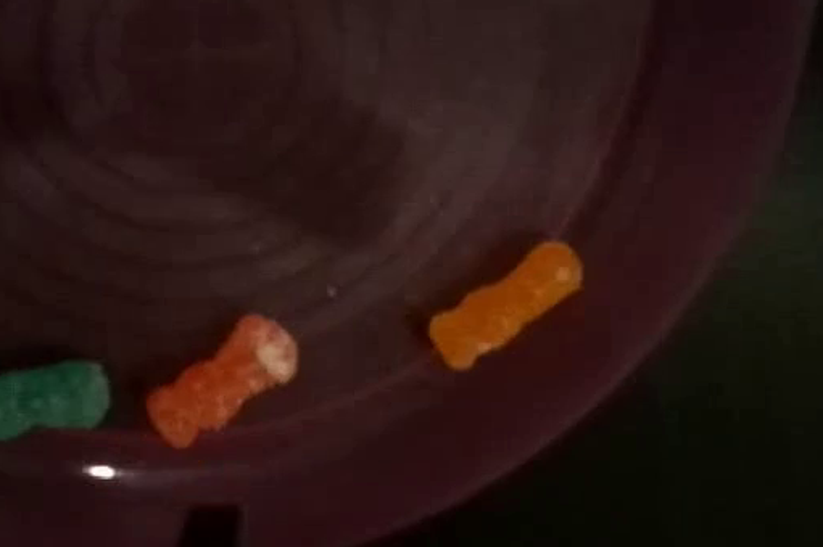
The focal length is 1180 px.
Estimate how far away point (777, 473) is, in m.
0.27
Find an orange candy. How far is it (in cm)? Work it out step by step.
Pixel: (504, 303)
Opposite edges: (434, 354), (578, 256)
Apparent size = √((578 − 434)² + (354 − 256)²) = 174 px
Real size ≈ 3.1 cm
Depth = focal length × real size ÷ apparent size = 1180 × 3.1 ÷ 174 = 21.0 cm
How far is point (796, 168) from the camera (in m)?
0.22
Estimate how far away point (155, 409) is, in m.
0.21
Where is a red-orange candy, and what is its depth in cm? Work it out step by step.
Pixel: (223, 380)
Opposite edges: (160, 436), (286, 331)
Apparent size = √((286 − 160)² + (436 − 331)²) = 164 px
Real size ≈ 3.0 cm
Depth = focal length × real size ÷ apparent size = 1180 × 3.0 ÷ 164 = 21.6 cm
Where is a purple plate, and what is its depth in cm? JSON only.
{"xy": [715, 214], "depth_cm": 20.9}
